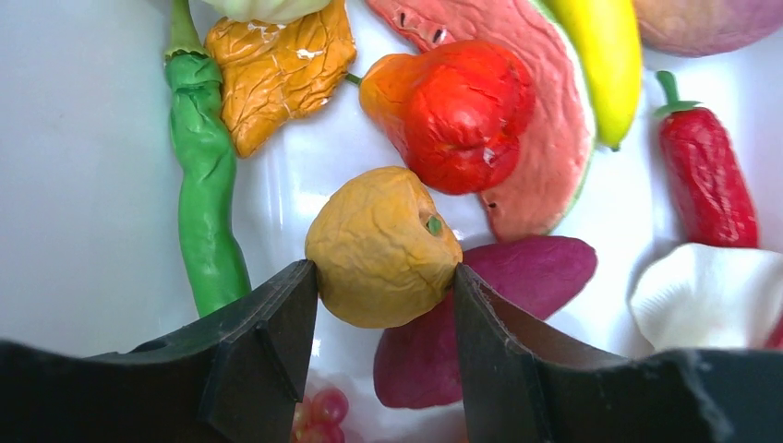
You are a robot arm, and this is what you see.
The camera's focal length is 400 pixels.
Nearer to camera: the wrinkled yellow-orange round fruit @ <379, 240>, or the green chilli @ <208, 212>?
In the depth comparison of the wrinkled yellow-orange round fruit @ <379, 240> and the green chilli @ <208, 212>, the closer one is the wrinkled yellow-orange round fruit.
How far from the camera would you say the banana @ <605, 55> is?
From the lens, the banana @ <605, 55> is about 0.172 m away.
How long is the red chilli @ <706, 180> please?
Judging from the image, the red chilli @ <706, 180> is about 0.087 m long.
